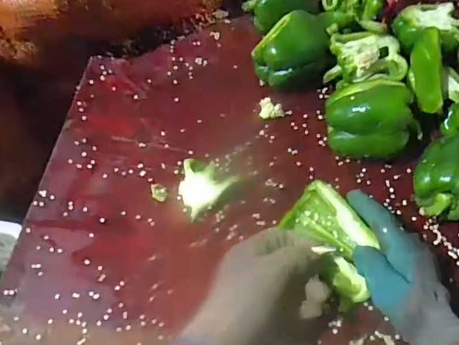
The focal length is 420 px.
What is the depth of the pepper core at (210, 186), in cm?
46.8
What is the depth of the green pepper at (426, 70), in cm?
50.2
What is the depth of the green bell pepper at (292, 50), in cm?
51.9
